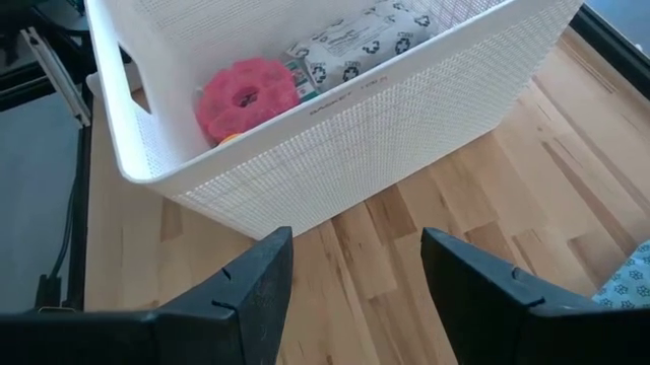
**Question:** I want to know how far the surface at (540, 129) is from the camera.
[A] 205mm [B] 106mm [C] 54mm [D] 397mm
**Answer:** [D] 397mm

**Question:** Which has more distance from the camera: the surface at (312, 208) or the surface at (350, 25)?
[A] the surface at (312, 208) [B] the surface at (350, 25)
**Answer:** [B] the surface at (350, 25)

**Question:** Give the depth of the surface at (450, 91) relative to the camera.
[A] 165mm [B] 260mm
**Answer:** [B] 260mm

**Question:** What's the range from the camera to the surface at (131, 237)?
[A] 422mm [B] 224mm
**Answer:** [A] 422mm

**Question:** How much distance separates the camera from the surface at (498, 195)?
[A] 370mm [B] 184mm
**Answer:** [A] 370mm

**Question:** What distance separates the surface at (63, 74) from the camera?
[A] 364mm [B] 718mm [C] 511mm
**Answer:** [C] 511mm

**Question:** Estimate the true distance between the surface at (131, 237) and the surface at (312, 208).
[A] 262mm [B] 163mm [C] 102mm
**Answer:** [A] 262mm

